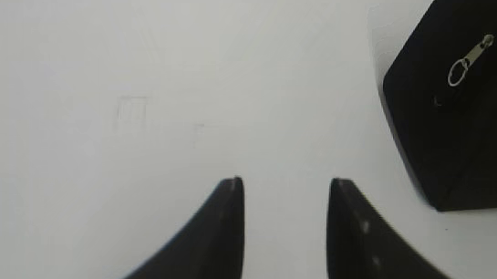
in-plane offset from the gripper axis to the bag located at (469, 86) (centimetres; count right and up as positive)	14, -4
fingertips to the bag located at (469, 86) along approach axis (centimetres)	22
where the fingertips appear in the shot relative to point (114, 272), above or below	above
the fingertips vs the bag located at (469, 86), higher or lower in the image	lower
